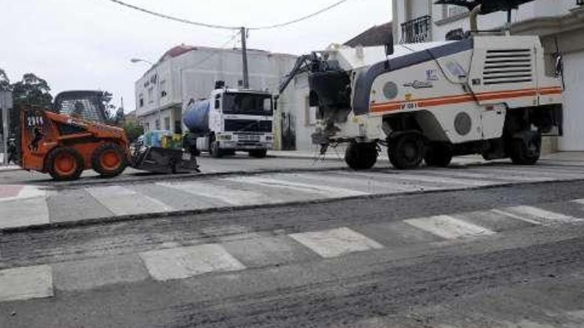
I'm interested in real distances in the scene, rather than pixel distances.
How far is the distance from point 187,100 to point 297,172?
1592 inches

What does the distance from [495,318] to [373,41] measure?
3239 cm

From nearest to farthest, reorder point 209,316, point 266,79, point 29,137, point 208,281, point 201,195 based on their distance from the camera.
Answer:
point 209,316
point 208,281
point 201,195
point 29,137
point 266,79

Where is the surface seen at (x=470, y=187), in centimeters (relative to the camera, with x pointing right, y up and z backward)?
(252, -33, -968)

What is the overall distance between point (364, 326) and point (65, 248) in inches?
128

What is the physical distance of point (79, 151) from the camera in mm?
15237

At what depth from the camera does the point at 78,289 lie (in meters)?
5.13

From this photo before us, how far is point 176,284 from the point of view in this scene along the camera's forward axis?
5.27 m

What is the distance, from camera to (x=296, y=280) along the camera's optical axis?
5.37 metres

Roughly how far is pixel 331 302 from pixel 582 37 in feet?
54.8

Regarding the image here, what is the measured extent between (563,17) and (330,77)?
8004mm

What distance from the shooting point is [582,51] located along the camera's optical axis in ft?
62.9

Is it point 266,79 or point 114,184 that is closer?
point 114,184

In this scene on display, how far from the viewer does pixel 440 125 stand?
1503 cm

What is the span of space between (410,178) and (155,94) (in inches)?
2165

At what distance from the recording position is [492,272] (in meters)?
5.57

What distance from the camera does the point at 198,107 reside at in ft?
108

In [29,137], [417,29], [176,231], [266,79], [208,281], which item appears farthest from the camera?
[266,79]

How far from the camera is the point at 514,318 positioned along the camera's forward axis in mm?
4432

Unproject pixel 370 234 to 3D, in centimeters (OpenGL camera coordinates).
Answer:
(79, -71, -688)

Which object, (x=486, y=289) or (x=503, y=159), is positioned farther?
(x=503, y=159)

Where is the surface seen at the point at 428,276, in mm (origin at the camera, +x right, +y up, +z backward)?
(1089, -895, -5473)

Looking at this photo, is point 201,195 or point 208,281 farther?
point 201,195
